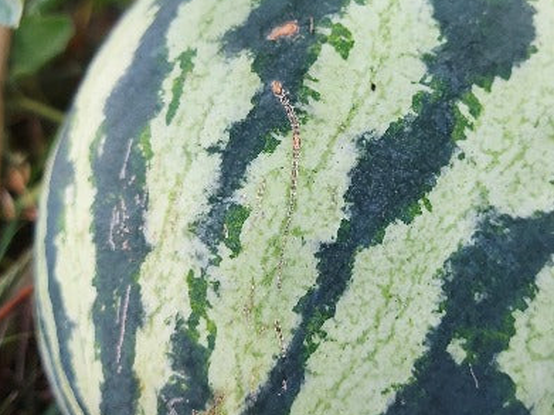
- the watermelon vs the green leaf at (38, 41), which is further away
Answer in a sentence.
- Given the watermelon and the green leaf at (38, 41), the farther one from the lens is the green leaf.
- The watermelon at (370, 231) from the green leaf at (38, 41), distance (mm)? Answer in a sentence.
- The green leaf at (38, 41) lies at a distance from the watermelon at (370, 231) of about 225 mm.
